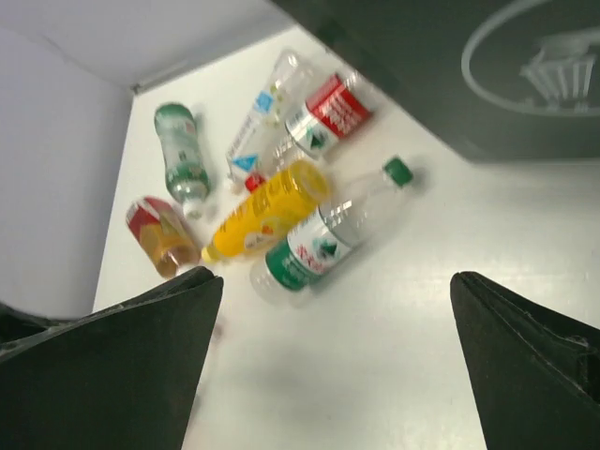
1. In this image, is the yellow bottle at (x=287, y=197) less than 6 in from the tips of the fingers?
no
